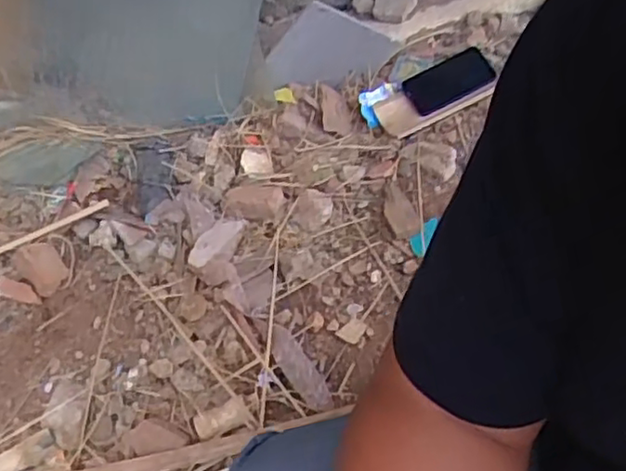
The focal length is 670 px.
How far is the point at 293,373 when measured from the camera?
0.88 metres

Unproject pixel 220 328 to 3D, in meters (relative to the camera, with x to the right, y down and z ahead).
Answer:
(-0.126, 0.127, 0.912)

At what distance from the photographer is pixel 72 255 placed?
1040mm

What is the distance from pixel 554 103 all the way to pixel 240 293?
2.106 ft

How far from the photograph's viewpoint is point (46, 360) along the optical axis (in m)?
0.94

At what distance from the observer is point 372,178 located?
1.03 meters

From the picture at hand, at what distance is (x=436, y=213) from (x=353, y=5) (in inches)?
16.39

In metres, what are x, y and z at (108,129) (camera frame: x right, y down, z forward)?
(-0.337, -0.174, 1.104)

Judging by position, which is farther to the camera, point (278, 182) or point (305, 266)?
point (278, 182)

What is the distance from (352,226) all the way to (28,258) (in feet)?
1.61

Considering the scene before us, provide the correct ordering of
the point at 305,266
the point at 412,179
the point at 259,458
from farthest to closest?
the point at 412,179, the point at 305,266, the point at 259,458

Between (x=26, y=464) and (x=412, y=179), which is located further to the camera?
(x=412, y=179)

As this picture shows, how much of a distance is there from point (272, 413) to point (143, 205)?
16.05 inches

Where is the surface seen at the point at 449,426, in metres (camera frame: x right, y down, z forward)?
(0.077, 0.108, 0.375)

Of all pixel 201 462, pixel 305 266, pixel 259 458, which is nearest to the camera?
pixel 259 458

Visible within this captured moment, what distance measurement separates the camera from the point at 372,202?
3.356 feet

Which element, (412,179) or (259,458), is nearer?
(259,458)

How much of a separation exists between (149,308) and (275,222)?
0.721 feet

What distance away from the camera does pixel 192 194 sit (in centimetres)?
105.8

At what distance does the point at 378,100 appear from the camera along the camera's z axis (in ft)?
3.55

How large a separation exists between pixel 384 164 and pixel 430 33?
0.856 feet

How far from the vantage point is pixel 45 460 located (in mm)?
857

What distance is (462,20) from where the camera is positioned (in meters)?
1.13
